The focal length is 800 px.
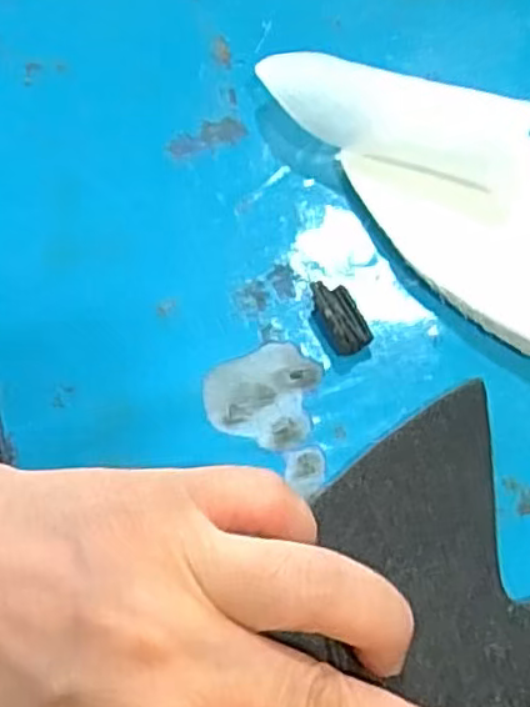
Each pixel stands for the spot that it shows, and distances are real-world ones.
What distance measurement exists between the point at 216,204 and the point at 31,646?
6.21 inches

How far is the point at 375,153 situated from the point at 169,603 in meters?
0.16

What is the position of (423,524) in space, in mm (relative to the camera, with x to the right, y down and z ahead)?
(44, 47, 223)

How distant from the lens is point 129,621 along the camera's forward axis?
0.18 meters

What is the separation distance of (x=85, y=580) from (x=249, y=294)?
0.11 m

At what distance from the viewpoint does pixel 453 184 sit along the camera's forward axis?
263mm

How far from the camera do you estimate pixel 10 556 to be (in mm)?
192

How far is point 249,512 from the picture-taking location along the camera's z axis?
19.6cm

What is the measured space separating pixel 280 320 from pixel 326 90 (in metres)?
0.08

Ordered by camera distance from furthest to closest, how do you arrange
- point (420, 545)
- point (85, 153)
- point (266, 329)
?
point (85, 153)
point (266, 329)
point (420, 545)

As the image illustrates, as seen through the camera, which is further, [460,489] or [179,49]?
[179,49]

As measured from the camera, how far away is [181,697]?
173 millimetres

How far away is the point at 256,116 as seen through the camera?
0.965 feet

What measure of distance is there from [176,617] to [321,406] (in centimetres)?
8.8

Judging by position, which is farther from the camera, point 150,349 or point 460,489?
point 150,349

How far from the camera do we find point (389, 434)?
0.24 metres

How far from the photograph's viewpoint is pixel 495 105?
0.25m

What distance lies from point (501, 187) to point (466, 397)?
7.2 centimetres

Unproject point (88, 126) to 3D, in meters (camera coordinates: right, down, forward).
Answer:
(-0.065, -0.083, 0.296)

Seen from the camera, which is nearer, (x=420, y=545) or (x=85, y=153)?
(x=420, y=545)

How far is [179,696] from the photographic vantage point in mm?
173

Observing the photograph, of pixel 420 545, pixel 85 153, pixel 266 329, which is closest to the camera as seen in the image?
pixel 420 545

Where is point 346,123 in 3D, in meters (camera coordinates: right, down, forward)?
(0.027, -0.077, 0.269)
